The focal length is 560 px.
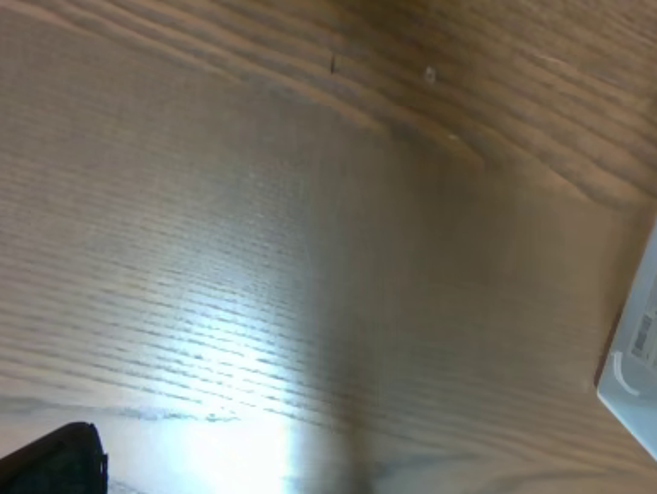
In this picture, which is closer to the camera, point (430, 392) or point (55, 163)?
point (55, 163)

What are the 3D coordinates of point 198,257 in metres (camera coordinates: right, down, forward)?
(-0.068, 0.006, 0.315)

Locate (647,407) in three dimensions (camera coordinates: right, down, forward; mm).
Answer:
(190, 96, 304)

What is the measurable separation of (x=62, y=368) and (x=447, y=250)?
0.22 m

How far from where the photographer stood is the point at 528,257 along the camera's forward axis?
1.091 ft

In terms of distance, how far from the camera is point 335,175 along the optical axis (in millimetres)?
311

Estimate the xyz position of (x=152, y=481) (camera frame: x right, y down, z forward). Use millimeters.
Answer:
(-101, 137, 342)

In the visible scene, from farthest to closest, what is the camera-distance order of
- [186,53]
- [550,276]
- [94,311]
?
1. [550,276]
2. [94,311]
3. [186,53]

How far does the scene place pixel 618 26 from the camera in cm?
30.6

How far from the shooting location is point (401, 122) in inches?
12.12

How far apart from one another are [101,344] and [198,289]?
5.9 cm

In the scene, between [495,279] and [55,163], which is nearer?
[55,163]

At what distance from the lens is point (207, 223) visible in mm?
311

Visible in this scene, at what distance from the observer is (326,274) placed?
0.32m

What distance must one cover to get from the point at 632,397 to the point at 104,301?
0.32 meters

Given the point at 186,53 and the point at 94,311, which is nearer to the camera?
the point at 186,53

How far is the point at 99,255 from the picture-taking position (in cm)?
31.0

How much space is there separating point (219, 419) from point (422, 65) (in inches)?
9.20

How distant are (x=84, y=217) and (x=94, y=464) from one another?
0.763 feet

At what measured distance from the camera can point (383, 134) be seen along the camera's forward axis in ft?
1.01

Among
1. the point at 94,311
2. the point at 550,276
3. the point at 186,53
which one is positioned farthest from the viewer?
the point at 550,276

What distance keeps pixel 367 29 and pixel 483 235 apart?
13.4 cm

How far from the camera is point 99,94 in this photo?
0.29m
